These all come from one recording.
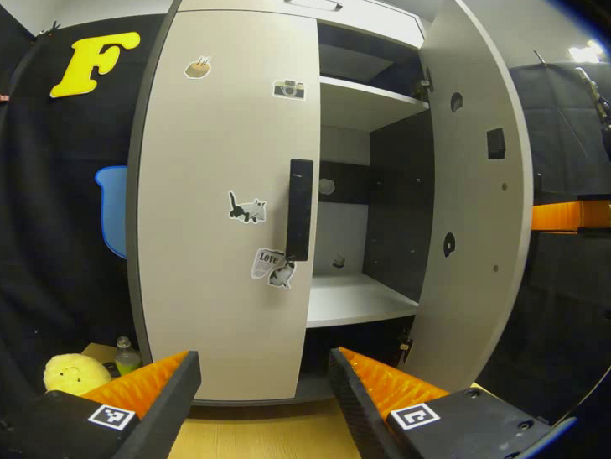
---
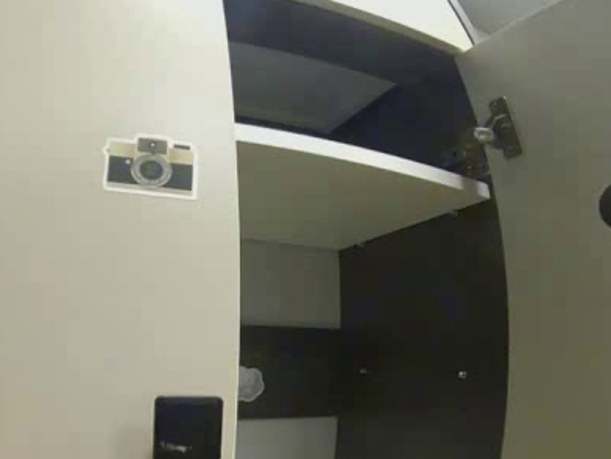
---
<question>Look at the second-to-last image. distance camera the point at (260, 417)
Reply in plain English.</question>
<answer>It's 0.501 m away.</answer>
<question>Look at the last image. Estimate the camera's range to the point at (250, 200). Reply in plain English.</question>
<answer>It's 0.426 m away.</answer>
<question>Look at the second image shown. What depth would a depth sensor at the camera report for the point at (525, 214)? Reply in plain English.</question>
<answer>0.364 m, roughly.</answer>
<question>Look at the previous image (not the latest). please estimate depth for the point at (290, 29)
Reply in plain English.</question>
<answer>It's roughly 0.324 m from the lens.</answer>
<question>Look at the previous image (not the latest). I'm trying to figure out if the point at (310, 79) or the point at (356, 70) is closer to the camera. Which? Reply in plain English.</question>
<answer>The point at (310, 79), I think.</answer>
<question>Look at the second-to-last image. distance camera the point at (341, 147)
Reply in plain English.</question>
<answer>I'd say 0.668 m.</answer>
